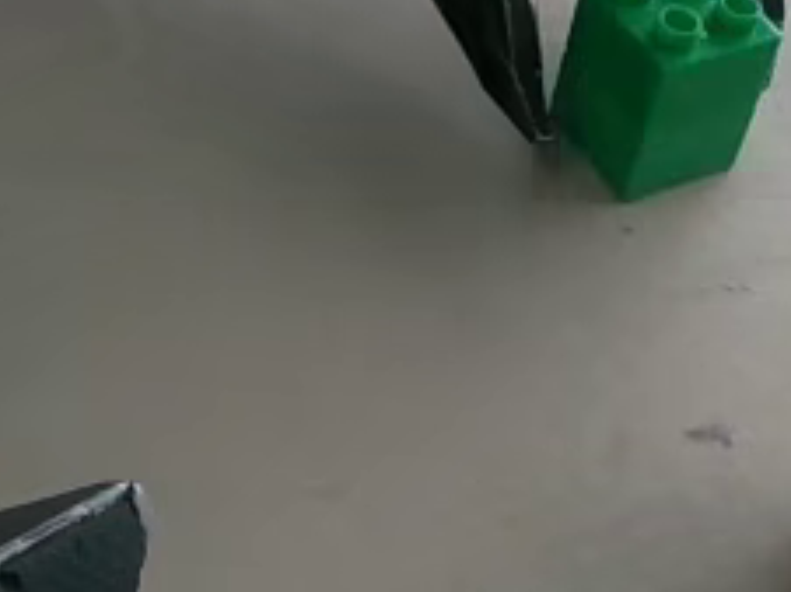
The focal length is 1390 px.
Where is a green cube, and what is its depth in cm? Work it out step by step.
Position in the image: (666, 61)
Opposite edges: (569, 49), (758, 99)
Size in the image = sqrt((758 - 569)^2 + (99 - 49)^2) = 196 px
Physical size ≈ 4.0 cm
Distance from the camera = focal length * physical size / size in the image = 1390 * 4.0 / 196 = 28.4 cm
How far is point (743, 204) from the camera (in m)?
0.291
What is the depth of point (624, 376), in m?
0.256
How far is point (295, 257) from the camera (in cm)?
25.9
